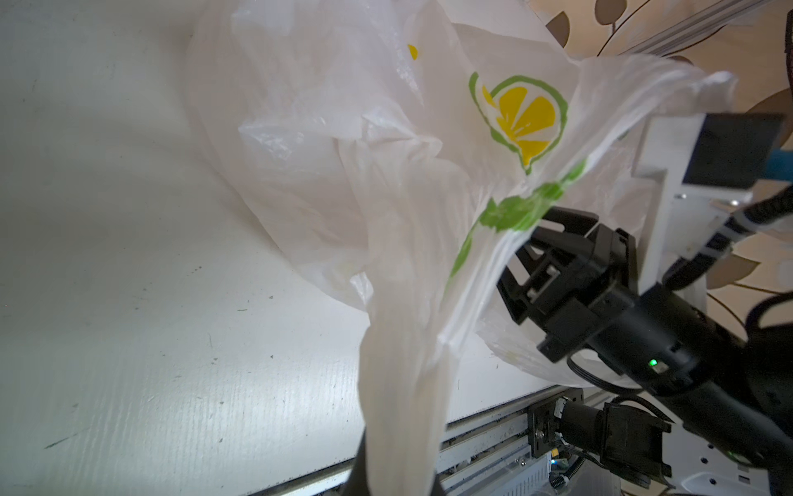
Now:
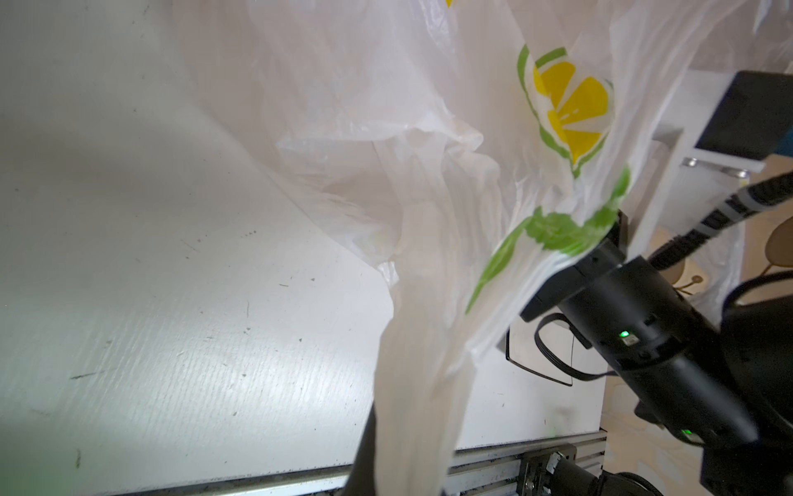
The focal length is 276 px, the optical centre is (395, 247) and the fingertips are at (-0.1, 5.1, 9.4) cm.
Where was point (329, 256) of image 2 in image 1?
[283, 271]
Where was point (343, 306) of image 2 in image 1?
[308, 314]
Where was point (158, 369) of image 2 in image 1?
[133, 418]
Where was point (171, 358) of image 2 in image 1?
[143, 405]
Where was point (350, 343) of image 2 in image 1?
[324, 346]
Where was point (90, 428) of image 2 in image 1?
[76, 489]
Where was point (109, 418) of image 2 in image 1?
[94, 475]
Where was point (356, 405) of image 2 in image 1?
[344, 403]
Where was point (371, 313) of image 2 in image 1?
[339, 314]
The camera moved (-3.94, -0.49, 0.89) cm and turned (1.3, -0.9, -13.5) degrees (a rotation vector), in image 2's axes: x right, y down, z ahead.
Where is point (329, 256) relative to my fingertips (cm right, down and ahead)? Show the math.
Same point in image 1: (283, 271)
Lens distortion: small
Corrected for the turn = (283, 271) rotated by (-1.3, 0.9, 13.5) degrees = (285, 251)
Shift in x = 285 - 329 = -44 px
Pixels from centre = 285 - 395 = -110 px
Depth = (focal length · move right - pixels from centre · move ahead) / shift = (276 · (-3.94) - (-110) · 0.89) / (-44) = (-1087.44 - (-97.9)) / (-44) = -989.54 / (-44) = 22.5 cm
Right of the camera = (x - centre x) · depth / focal length = (329 - 395) · 22.5 / 276 = -5.4 cm
Down from the camera = (y - centre y) · depth / focal length = (256 - 247) · 22.5 / 276 = 0.7 cm
Offset = (right, down, depth) - fingertips = (-5.4, 0.7, 22.5) - (-0.1, 5.1, 9.4) = (-5.3, -4.4, 13.1) cm
Would the fingertips close on that exact spot? no
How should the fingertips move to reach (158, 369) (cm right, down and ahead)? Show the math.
Same point in image 1: (133, 418)
Lens distortion: small
Corrected for the turn = (133, 418) rotated by (-1.3, 0.9, 13.5) degrees = (105, 358)
Shift in x = 105 - 158 = -53 px
Pixels from centre = 105 - 395 = -290 px
Depth = (focal length · move right - pixels from centre · move ahead) / shift = (276 · (-3.94) - (-290) · 0.89) / (-53) = (-1087.44 - (-258.1)) / (-53) = -829.34 / (-53) = 15.6 cm
Right of the camera ≈ -13.4 cm
Down from the camera ≈ 6.5 cm
Offset = (right, down, depth) - fingertips = (-13.4, 6.5, 15.6) - (-0.1, 5.1, 9.4) = (-13.3, 1.4, 6.2) cm
Would the fingertips close on that exact spot? no
